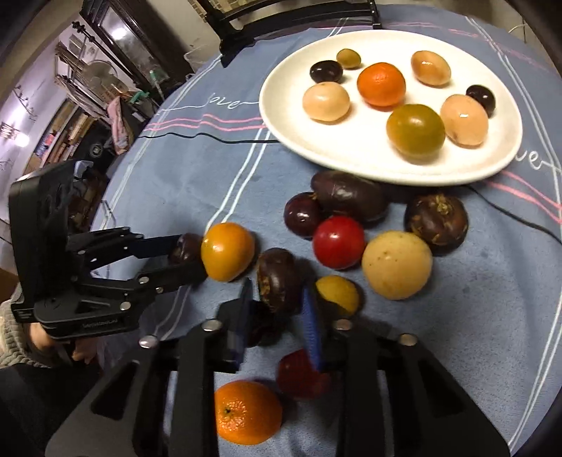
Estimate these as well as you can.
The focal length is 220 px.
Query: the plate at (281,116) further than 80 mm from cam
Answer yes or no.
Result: yes
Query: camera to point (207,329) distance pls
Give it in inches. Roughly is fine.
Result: roughly 3 in
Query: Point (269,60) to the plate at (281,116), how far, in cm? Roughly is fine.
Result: roughly 22 cm
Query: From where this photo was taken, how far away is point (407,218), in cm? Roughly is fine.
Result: roughly 11 cm
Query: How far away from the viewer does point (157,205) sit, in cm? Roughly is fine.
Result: roughly 24 cm
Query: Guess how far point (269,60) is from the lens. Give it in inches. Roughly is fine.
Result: roughly 11 in
